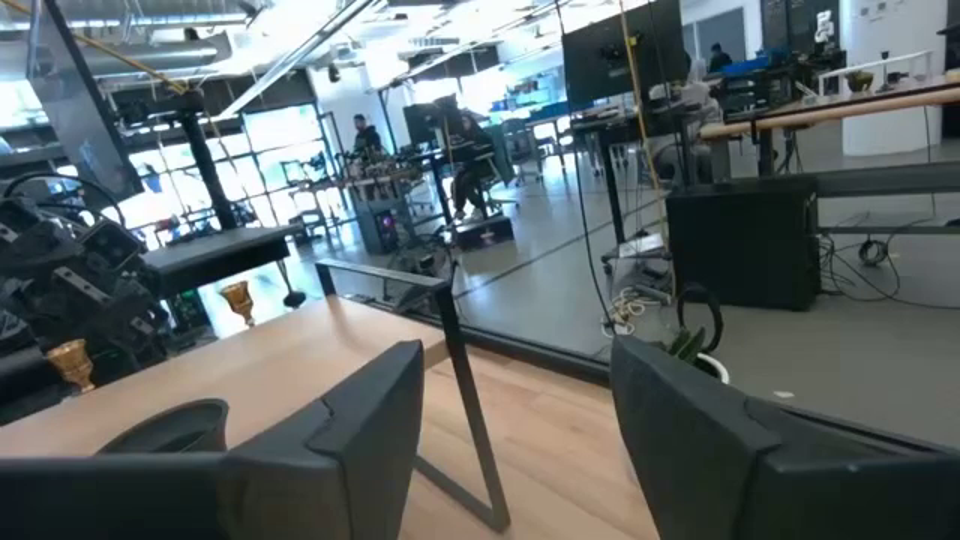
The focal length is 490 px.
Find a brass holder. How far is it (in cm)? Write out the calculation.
Pixel: (68, 357)
Endpoints: (64, 344), (77, 384)
Size in pixels = √((77 − 64)² + (384 − 344)²) = 42 px
Physical size ≈ 3.9 cm
Depth = focal length × physical size ÷ size in pixels = 490 × 3.9 ÷ 42 = 45.5 cm
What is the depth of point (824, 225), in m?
2.572
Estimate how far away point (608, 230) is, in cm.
419.7
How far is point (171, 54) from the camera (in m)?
4.048
